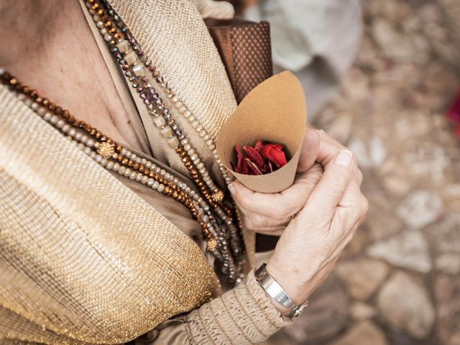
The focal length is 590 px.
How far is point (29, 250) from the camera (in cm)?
42.8
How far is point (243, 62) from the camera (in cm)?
55.9
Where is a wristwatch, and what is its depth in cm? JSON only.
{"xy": [277, 291], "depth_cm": 50.5}
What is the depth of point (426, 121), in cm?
113.2
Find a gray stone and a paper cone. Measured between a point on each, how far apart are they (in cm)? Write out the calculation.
Gray stone: pixel (407, 305), depth ≈ 91.8 cm
Paper cone: pixel (269, 126), depth ≈ 49.1 cm
Offset in the image plane ≈ 34.8 cm
Depth offset = 91.8 − 49.1 = 42.7 cm
Total distance = √(offset in the image plane² + depth offset²) = √(34.8² + 42.7²) = 55.1 cm
